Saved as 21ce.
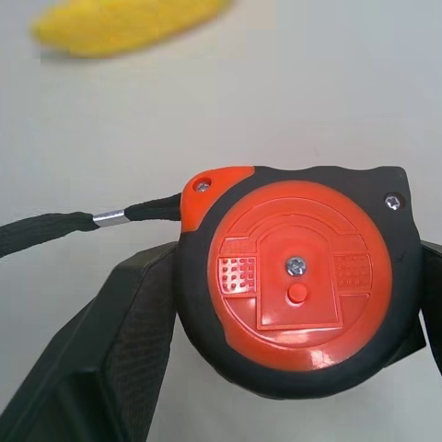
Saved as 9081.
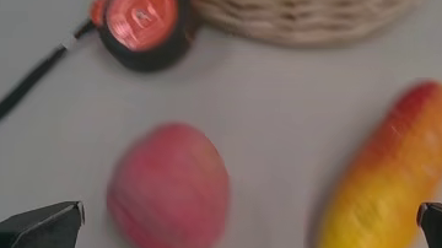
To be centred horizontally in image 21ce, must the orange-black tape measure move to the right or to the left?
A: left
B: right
A: left
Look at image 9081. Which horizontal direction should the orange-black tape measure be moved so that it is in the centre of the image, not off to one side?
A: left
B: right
B: right
